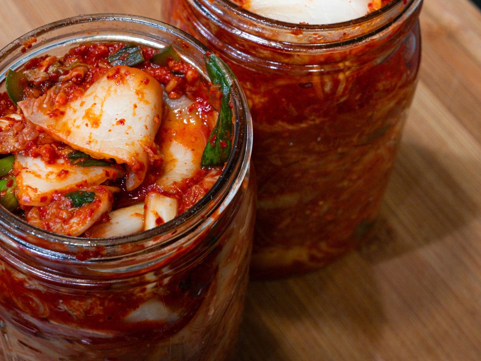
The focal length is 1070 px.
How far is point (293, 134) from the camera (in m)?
0.369
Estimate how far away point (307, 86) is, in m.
0.357
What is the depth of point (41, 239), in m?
0.293
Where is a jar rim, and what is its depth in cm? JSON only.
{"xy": [73, 243], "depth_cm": 29.2}
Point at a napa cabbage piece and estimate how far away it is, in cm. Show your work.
Position in the image: (108, 119)
Opposite edges: (24, 114), (159, 120)
Size in pixels = sqrt((159 - 24)^2 + (120 - 114)^2) = 135 px
Physical size: about 4.1 cm
Depth = focal length * physical size / size in pixels = 1070 * 4.1 / 135 = 32.5 cm
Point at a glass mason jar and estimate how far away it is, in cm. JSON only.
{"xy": [307, 76], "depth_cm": 35.4}
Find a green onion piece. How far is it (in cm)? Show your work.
Position in the image: (223, 119)
Opposite edges: (216, 55), (218, 165)
Size in pixels = sqrt((218 - 216)^2 + (165 - 55)^2) = 110 px
Physical size: about 3.3 cm
Depth = focal length * physical size / size in pixels = 1070 * 3.3 / 110 = 32.1 cm
